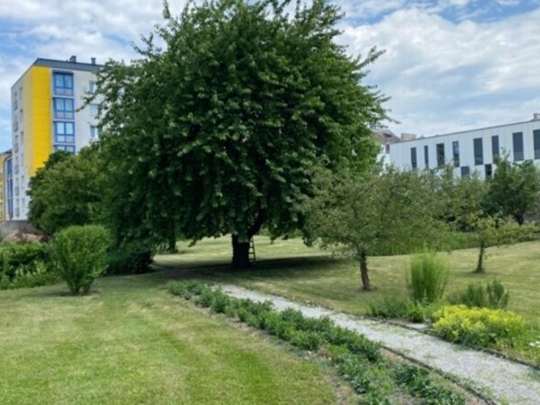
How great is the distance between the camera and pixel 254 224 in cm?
1856

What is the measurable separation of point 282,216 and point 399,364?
10964mm

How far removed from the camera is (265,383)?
219 inches

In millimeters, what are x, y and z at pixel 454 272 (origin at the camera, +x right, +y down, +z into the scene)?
(5522, 2104, 17374)

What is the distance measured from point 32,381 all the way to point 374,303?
552 centimetres

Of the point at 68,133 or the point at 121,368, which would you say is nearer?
the point at 121,368

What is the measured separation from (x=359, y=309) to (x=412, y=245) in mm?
3498

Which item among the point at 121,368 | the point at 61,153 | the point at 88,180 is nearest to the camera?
the point at 121,368

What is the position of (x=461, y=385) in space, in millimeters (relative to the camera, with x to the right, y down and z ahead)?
(1760, 1682, 5330)

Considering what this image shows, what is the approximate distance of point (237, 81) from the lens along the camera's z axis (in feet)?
52.3

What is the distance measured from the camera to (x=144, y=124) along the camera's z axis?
16.2m

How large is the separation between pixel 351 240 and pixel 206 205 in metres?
4.77

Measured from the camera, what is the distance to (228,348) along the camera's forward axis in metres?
7.06

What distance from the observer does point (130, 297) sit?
12.5 meters

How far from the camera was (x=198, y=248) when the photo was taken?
33.7 m

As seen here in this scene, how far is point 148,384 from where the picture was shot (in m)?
5.58

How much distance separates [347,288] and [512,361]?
789 cm

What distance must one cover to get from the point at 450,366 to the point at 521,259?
1650 centimetres

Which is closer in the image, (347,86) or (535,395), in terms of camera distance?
(535,395)

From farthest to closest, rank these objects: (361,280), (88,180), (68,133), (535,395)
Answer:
(68,133) → (88,180) → (361,280) → (535,395)

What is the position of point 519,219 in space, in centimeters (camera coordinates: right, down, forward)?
(1224, 81, 2846)

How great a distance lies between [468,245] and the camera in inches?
1050

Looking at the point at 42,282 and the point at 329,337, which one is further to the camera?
the point at 42,282
